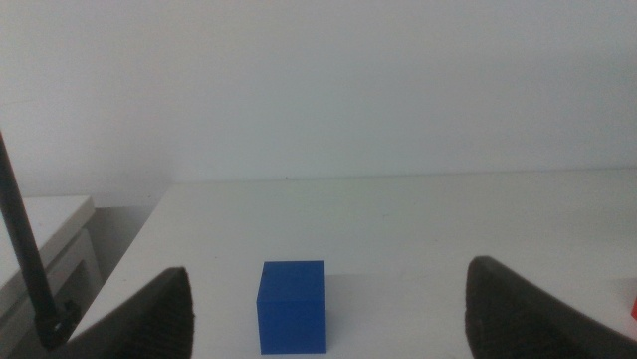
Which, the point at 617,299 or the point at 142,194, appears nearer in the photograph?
the point at 617,299

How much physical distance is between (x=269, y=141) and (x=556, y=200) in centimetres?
37.8

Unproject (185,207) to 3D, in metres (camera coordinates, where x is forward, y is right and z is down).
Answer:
(0.585, -0.171, 0.037)

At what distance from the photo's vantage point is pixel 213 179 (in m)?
0.645

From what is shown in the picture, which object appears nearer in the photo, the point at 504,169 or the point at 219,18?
the point at 219,18

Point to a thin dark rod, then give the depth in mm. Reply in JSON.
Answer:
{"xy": [24, 248], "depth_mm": 407}

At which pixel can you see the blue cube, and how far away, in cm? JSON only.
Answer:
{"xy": [294, 306], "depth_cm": 32.0}

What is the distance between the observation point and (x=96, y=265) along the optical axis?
64.9cm

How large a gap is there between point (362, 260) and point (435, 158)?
0.245 meters

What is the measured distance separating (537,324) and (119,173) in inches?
25.16

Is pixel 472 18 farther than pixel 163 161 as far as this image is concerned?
No

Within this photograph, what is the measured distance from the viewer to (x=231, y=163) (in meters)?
0.635

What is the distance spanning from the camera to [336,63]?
1.916 feet

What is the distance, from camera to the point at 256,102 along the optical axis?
60.1 centimetres

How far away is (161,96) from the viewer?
595mm

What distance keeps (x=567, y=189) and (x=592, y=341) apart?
58.8 centimetres

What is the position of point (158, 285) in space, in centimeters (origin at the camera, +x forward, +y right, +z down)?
(10.4, -3.7, 2.4)

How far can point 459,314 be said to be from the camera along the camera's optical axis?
1.260ft

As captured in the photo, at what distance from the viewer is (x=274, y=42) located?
1.873ft
